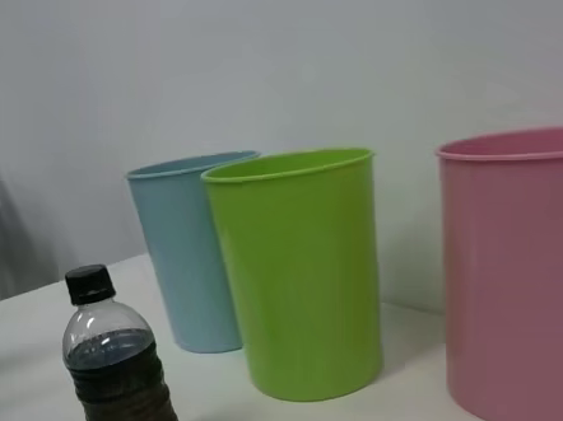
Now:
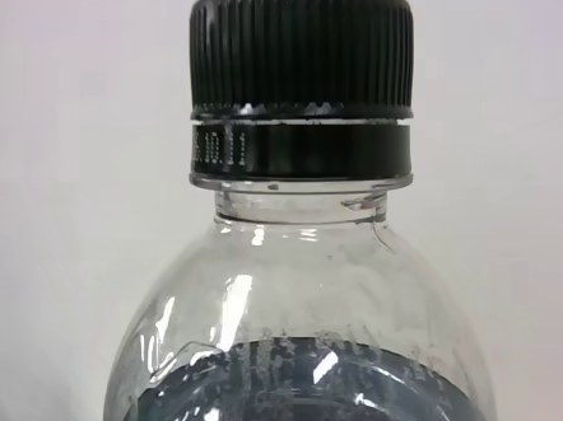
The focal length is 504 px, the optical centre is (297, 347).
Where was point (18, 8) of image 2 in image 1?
out of view
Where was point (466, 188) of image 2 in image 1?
out of view
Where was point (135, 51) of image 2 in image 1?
out of view
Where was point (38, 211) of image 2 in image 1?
out of view
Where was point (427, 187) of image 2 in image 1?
out of view
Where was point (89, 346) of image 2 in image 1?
[153, 126]
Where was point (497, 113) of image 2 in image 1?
out of view
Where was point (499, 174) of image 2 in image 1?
out of view
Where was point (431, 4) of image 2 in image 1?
out of view
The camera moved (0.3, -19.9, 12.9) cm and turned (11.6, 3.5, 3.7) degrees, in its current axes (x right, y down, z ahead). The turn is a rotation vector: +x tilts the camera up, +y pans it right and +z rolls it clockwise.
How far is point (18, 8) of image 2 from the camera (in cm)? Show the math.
In image 1: out of view, so can't triangulate
Depth by eye: about 64.7 cm
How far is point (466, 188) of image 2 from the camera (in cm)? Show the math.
In image 1: out of view, so can't triangulate
Depth by eye: about 36.7 cm
